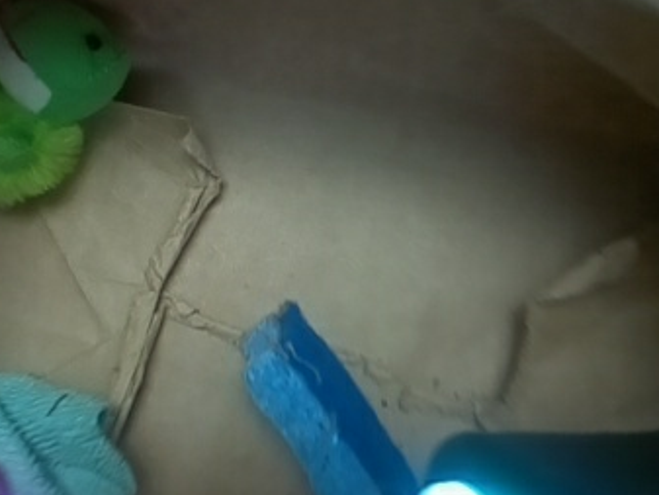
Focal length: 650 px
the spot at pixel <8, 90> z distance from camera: 16 centimetres.
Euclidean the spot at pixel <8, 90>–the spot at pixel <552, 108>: 15 centimetres.
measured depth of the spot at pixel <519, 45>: 17 centimetres.
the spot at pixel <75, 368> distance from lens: 19 centimetres.
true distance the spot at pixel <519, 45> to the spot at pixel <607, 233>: 7 centimetres.
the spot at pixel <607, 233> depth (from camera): 21 centimetres.
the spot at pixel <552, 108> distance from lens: 19 centimetres.
